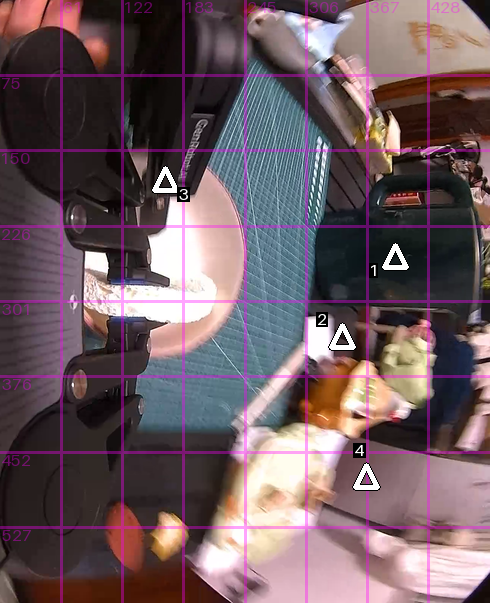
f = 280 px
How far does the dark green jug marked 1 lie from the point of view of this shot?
Roughly 32.3 cm.
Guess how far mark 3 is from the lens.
Roughly 11.5 cm from the viewpoint.
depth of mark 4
Depth: 143.9 cm.
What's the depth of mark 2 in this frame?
The camera is 48.4 cm from mark 2.
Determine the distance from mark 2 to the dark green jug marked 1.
20.2 cm or so.
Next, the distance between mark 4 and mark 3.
I get 197.3 cm.
